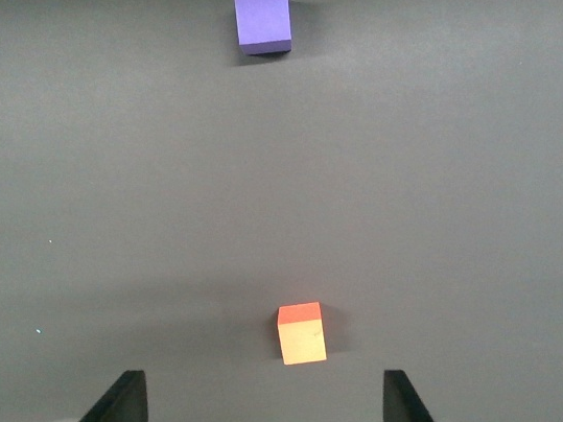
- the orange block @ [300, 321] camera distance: 555 millimetres
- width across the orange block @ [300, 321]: 60 millimetres
